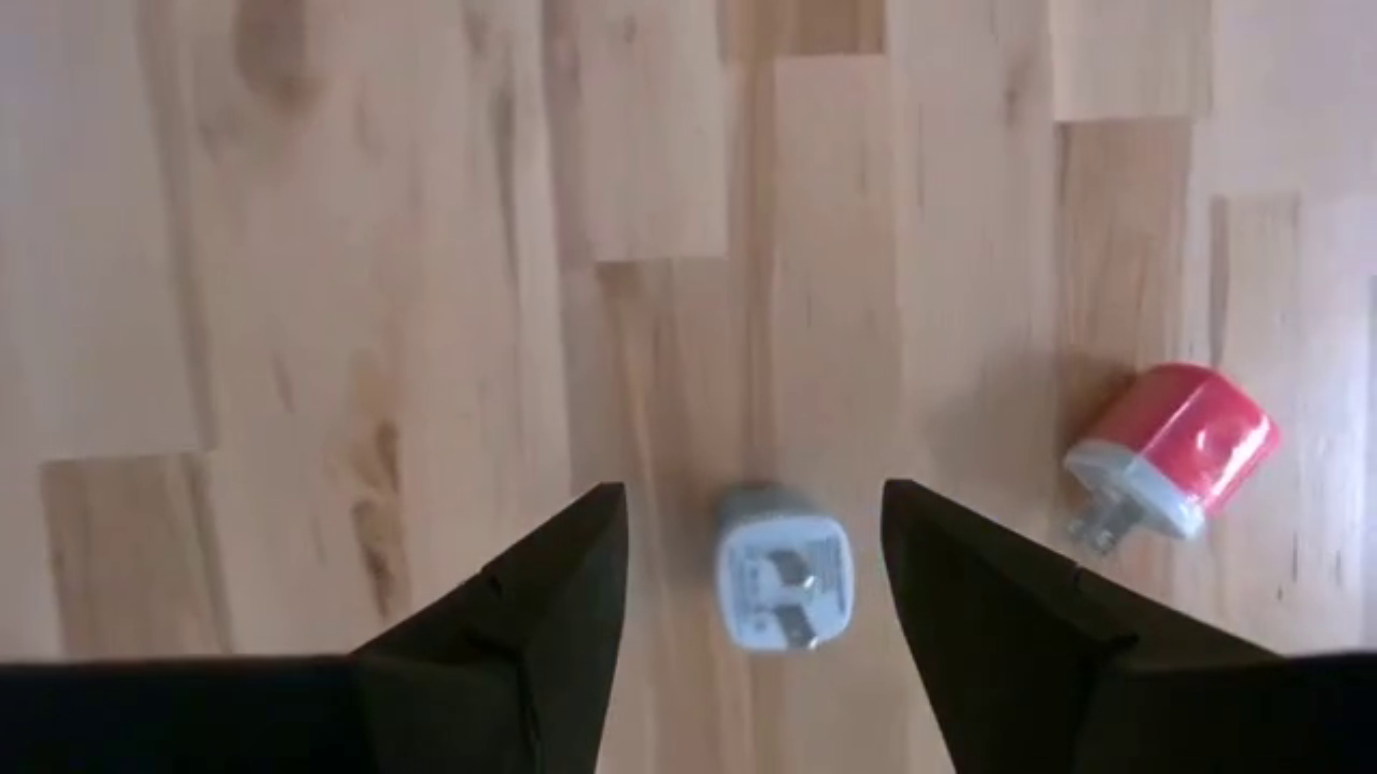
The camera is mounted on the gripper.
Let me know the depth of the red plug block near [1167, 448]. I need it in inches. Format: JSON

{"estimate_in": 6.4}

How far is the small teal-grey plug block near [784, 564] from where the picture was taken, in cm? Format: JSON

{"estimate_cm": 15.2}

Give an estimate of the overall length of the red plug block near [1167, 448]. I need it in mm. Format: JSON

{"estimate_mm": 52}

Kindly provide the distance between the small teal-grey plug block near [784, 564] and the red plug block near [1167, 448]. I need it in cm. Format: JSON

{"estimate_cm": 9.5}

